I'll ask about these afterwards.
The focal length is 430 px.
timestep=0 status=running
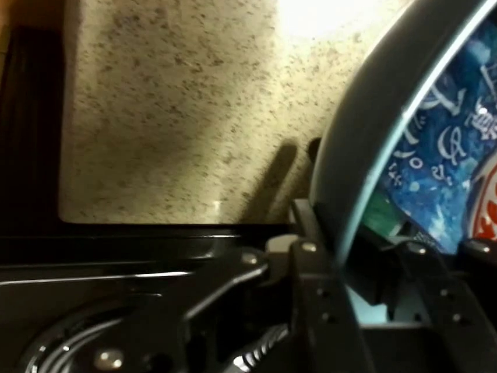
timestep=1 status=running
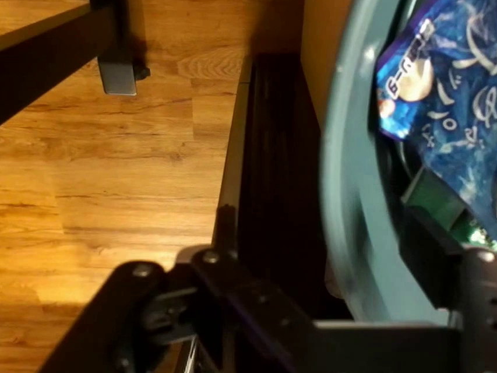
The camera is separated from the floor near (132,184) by 51.0 inches.
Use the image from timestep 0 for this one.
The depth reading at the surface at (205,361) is 4.3 inches.
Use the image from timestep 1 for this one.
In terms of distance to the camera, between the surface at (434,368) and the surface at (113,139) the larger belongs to the surface at (113,139).
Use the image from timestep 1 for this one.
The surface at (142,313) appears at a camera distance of 3.9 inches.
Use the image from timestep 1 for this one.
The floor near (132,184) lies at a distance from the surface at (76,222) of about 9.7 inches.
